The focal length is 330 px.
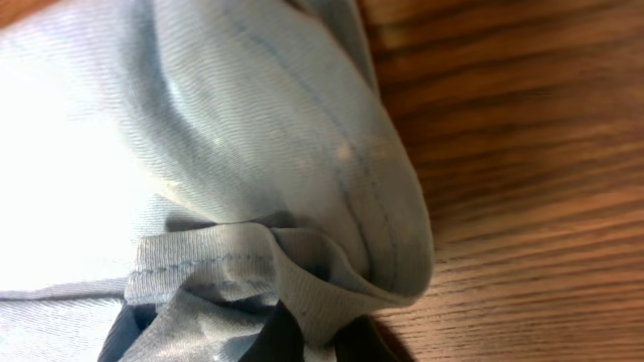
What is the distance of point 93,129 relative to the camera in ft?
0.248

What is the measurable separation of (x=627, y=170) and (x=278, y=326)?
0.263 feet

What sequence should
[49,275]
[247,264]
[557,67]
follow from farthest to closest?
[49,275], [247,264], [557,67]

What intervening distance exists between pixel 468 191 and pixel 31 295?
144 mm

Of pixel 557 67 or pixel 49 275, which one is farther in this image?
pixel 49 275

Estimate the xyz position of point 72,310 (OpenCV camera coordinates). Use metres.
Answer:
(-0.083, 0.044, 0.110)

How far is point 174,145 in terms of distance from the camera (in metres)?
0.075

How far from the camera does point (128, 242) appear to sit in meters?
0.092

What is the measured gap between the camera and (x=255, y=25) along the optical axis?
0.206ft

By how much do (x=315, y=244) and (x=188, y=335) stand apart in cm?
5.0

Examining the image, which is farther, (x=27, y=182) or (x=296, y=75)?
(x=27, y=182)

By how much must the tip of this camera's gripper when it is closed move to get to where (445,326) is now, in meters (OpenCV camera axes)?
(0.038, 0.009, 0.003)

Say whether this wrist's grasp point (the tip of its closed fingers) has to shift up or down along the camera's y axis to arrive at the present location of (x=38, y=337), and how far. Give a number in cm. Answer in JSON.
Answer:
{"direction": "down", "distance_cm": 2.3}

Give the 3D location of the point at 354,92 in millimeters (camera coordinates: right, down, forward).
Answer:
(7, -18, 67)

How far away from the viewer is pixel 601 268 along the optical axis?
0.080m

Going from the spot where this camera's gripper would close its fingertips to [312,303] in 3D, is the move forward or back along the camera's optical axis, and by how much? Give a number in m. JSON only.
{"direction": "back", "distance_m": 0.022}

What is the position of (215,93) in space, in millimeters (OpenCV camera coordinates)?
(-22, -18, 69)

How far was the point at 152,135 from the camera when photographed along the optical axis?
73mm

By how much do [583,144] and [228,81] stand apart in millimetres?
75

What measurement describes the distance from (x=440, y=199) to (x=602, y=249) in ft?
0.133

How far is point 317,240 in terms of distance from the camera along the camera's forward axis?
0.262ft

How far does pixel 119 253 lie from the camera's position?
0.095 metres

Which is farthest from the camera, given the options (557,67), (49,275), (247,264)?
(49,275)

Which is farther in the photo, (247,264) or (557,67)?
(247,264)

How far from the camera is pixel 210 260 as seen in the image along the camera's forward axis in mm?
85

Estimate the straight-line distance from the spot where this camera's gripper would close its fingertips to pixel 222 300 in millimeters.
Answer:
27
